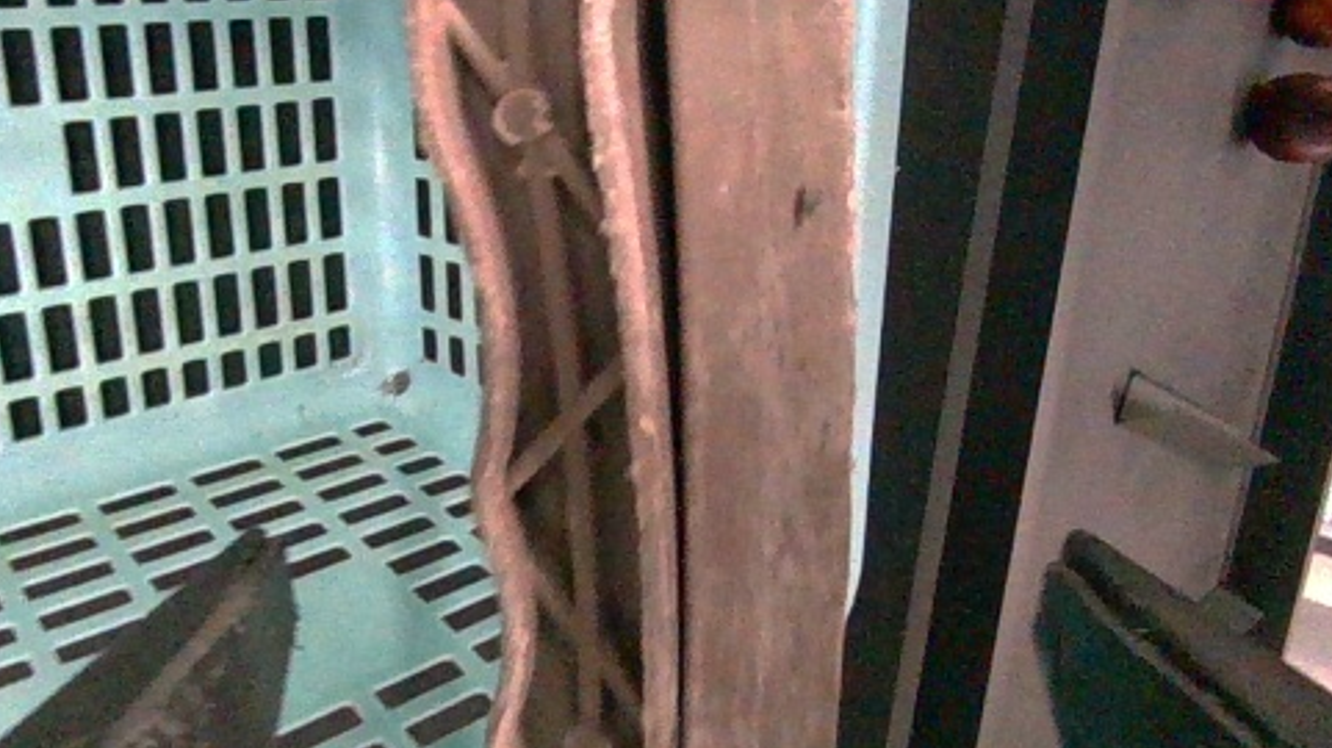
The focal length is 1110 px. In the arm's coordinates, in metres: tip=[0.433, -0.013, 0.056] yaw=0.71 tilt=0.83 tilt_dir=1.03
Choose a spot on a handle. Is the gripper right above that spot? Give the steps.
Handle: pixel (738, 211)
Going straight down, the gripper lands at: (655, 562)
Gap right in the image ≈ -0.007 m, after correcting for the viewing angle (in raw pixels, the point is right of the landing spot)
Gap up in the image ≈ 0.035 m
Image right, in the arm's axes = (cos(yaw), sin(yaw)) = (cos(0.71), sin(0.71)) = (0.758, 0.652)
Image up, in the arm's axes = (-sin(yaw), cos(yaw)) = (-0.652, 0.758)
Move = gap right * image right + gap up * image up = -0.007 * (0.758, 0.652) + 0.035 * (-0.652, 0.758) = (-0.028, 0.022) m
New position = tip + move = (0.433, -0.013) + (-0.028, 0.022) = (0.405, 0.009) m
Distance to move = sqrt((-0.028)^2 + 0.022^2) = 0.036 m
Lined up (within 0.02 m)? 0.036 >= 0.02, so no
